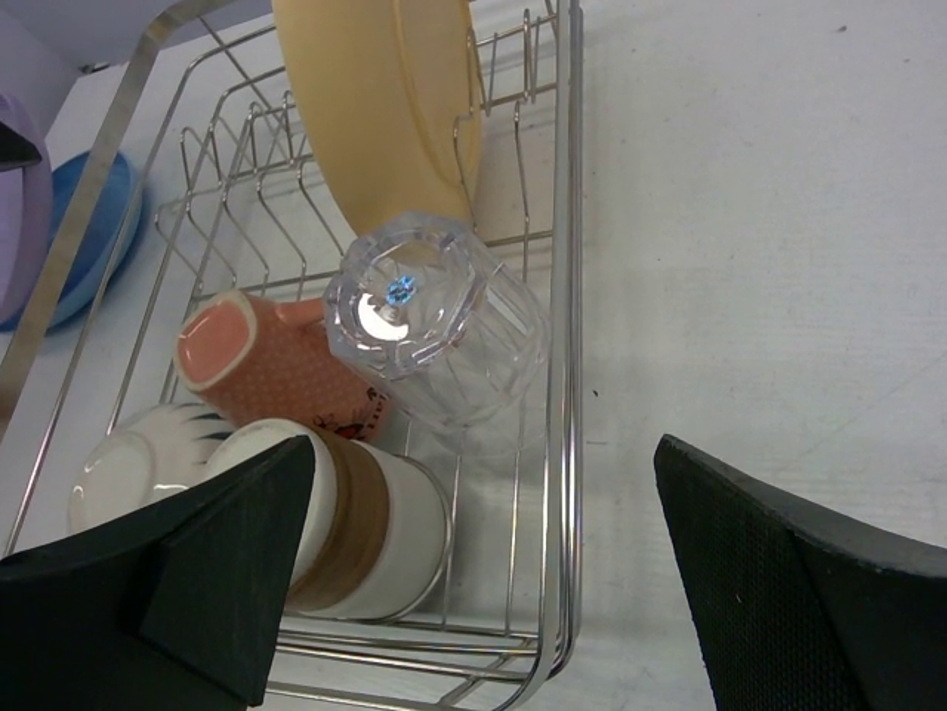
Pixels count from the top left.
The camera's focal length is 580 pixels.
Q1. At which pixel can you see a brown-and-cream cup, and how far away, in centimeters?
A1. column 379, row 528, 21.6 cm

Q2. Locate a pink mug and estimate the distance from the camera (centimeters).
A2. column 261, row 363, 23.8 cm

